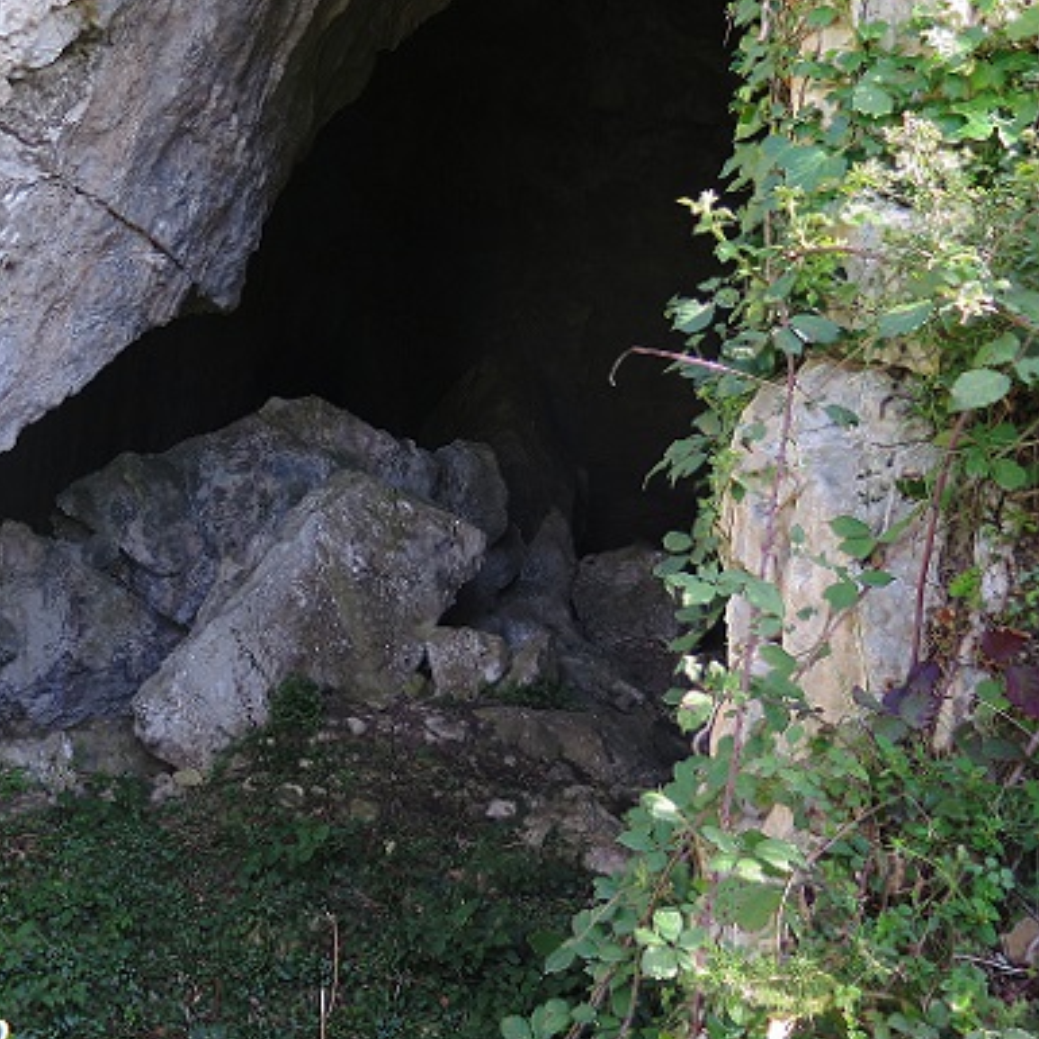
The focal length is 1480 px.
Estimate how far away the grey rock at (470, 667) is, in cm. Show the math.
Opposite edges: (424, 661), (507, 661)
Physical size ≈ 31.2 cm
Size in pixels = 507 - 424 = 83 px
Depth = focal length × physical size / size in pixels = 1480 × 31.2 / 83 = 556.3 cm
